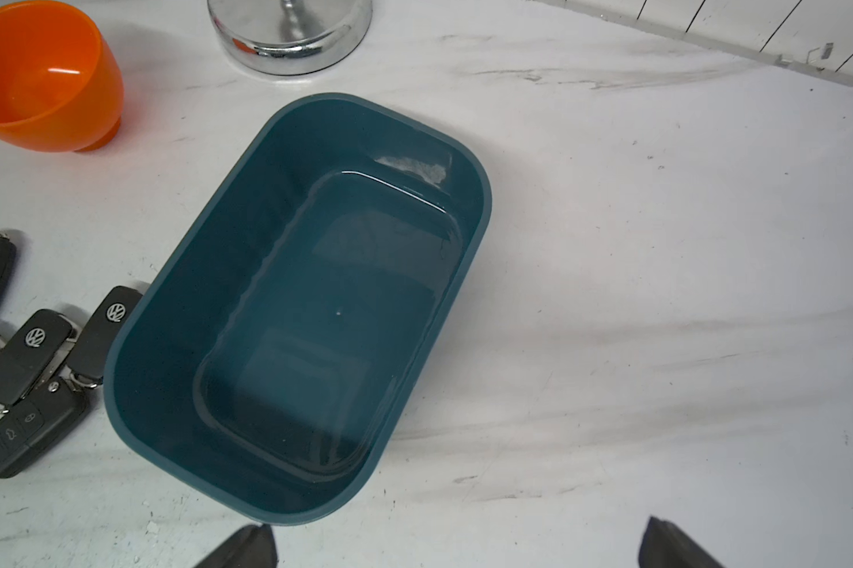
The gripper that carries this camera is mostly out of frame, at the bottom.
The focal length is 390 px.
Should the hand be moved left or right to match up with the black flip car key at pixel x=44, y=416? Left
Work out how far the black flip car key at pixel x=44, y=416 is from the camera's viewpoint. Around 25.7 centimeters
